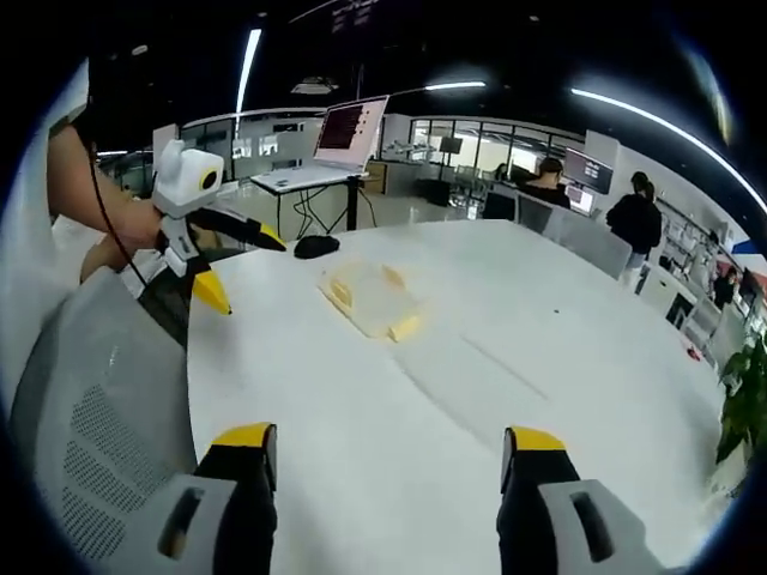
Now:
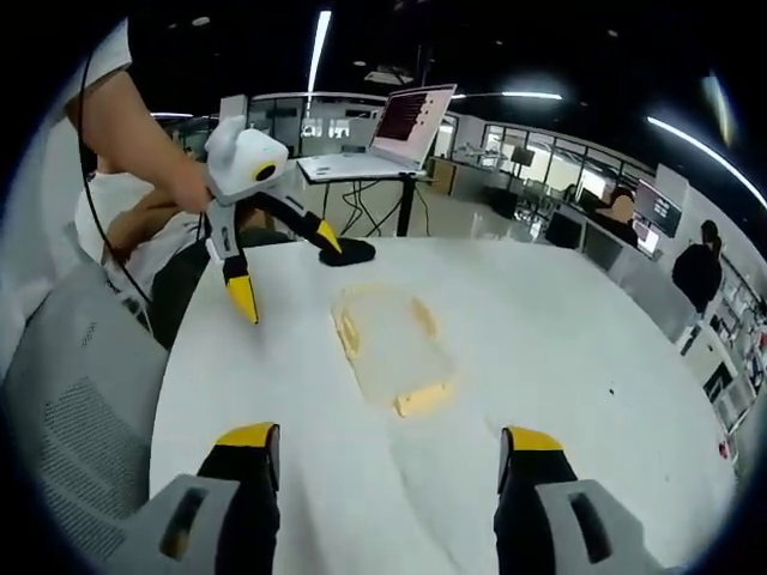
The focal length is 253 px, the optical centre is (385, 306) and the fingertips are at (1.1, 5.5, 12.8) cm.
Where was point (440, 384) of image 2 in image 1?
[419, 316]
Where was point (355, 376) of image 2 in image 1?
[352, 323]
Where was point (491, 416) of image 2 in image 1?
[466, 334]
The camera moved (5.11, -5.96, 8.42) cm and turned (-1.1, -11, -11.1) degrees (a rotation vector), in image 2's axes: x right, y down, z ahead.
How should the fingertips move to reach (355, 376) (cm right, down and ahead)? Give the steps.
Same point in image 1: (352, 323)
Lens distortion: small
Corrected for the turn = (352, 323) rotated by (1.1, 11, 11.1) degrees = (398, 316)
Parallax in y = 316 - 376 = -60 px
Pixels from centre = 316 - 306 = 10 px
Depth = (focal length * move down - pixels from centre * move ahead) / parallax = (253 * (-5.96) - 10 * 8.42) / (-60) = (-1507.88 - 84.2) / (-60) = -1592.08 / (-60) = 26.5 cm
Right of the camera ~ -3.3 cm
Down from the camera ~ 7.6 cm
From the fingertips = (right, down, depth) - fingertips = (-3.3, 7.6, 26.5) - (1.1, 5.5, 12.8) = (-4.4, 2.1, 13.7) cm
Between the fingers? no
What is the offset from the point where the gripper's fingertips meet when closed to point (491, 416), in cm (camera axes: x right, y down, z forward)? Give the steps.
Same point in image 1: (466, 334)
Lens distortion: too large to triangulate
Depth ~ 23.2 cm
Right of the camera ~ 11.2 cm
Down from the camera ~ 11.6 cm
From the fingertips = (right, down, depth) - fingertips = (11.2, 11.6, 23.2) - (1.1, 5.5, 12.8) = (10.1, 6.1, 10.4) cm
Between the fingers? no
